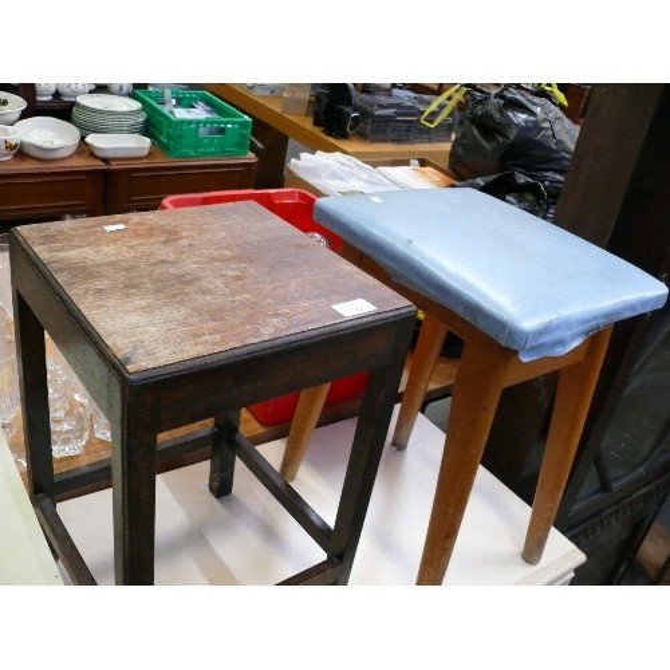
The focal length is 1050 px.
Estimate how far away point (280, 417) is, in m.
2.49
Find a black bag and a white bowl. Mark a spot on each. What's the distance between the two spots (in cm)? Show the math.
Black bag: at (513, 138), depth ≈ 311.4 cm
White bowl: at (48, 137), depth ≈ 352.1 cm
Difference across the image ≈ 148.5 cm
Depth difference = 352.1 − 311.4 = 40.7 cm
Distance = √(difference across the image² + depth difference²) = √(148.5² + 40.7²) = 154.0 cm
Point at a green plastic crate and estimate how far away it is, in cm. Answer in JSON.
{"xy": [194, 129], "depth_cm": 364.2}
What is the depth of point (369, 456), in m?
2.00
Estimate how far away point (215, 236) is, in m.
1.98
